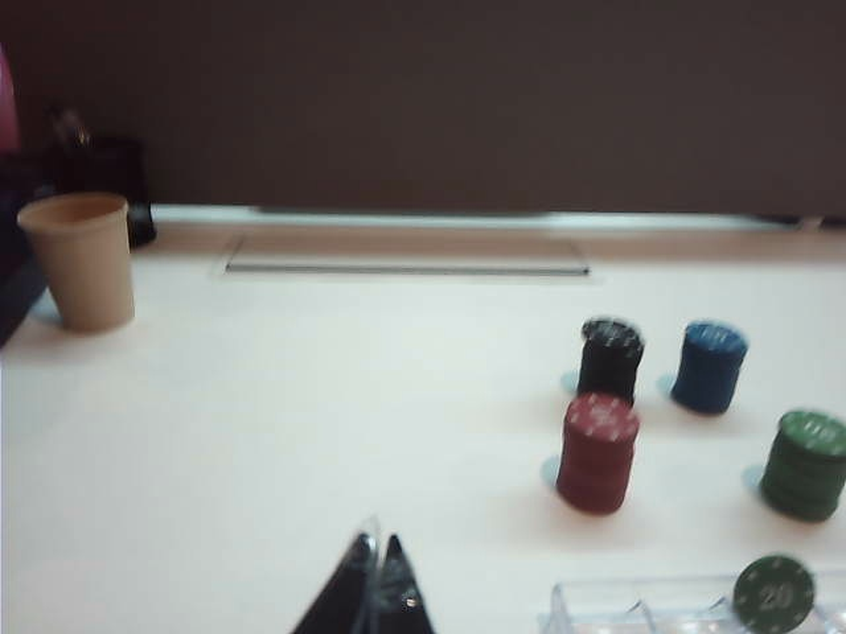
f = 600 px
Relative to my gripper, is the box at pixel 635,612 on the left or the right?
From what I can see, right.
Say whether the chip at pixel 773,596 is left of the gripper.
No
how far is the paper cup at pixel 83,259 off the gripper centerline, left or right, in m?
0.258 m left, approximately.
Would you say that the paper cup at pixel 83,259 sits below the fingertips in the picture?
No.
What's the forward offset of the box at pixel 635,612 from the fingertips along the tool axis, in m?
I'd say 0.119 m.
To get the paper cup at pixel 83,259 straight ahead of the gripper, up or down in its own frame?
Move down.
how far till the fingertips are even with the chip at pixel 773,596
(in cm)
11.3 cm in the pointing direction.
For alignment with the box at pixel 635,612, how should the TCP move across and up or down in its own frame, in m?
It's 0.103 m right and 0.180 m down.
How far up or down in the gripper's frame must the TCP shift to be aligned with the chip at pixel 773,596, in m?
Go 0.162 m down.
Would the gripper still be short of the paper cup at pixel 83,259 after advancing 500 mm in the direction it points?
No
